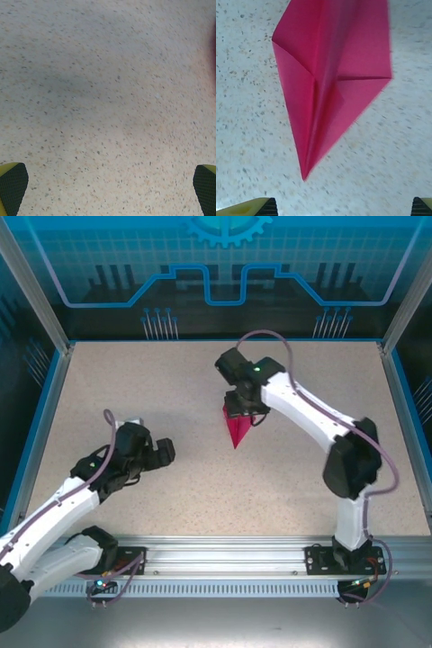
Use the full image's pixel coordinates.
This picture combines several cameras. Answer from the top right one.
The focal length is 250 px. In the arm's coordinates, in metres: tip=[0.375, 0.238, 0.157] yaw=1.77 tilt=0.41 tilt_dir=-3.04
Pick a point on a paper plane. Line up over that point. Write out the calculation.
Paper plane: pixel (330, 82)
Spot straight below the gripper: (337, 144)
Gap right in the picture: about -0.005 m
Gap up in the picture: about 0.059 m
Picture right, in the arm's axes = (cos(yaw), sin(yaw)) = (cos(1.77), sin(1.77)) = (-0.198, 0.980)
Picture up, in the arm's axes = (-sin(yaw), cos(yaw)) = (-0.980, -0.198)
Move = gap right * picture right + gap up * picture up = -0.005 * (-0.198, 0.980) + 0.059 * (-0.980, -0.198) = (-0.057, -0.017) m
Goal = tip + move = (0.375, 0.238) + (-0.057, -0.017) = (0.318, 0.221) m
Distance to move = sqrt((-0.057)^2 + (-0.017)^2) = 0.059 m
Lined up already (within 0.02 m)? 0.059 >= 0.02, so no
